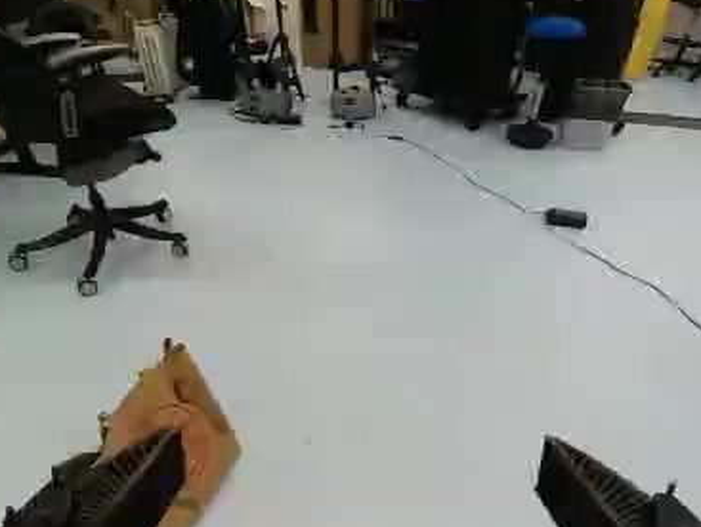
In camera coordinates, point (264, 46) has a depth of 458.2 cm.
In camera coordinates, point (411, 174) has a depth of 278.7 cm.
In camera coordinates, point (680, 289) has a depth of 178.1 cm.
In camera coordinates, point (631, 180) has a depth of 276.1 cm.
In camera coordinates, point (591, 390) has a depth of 130.5 cm.
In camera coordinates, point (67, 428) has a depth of 118.5 cm.
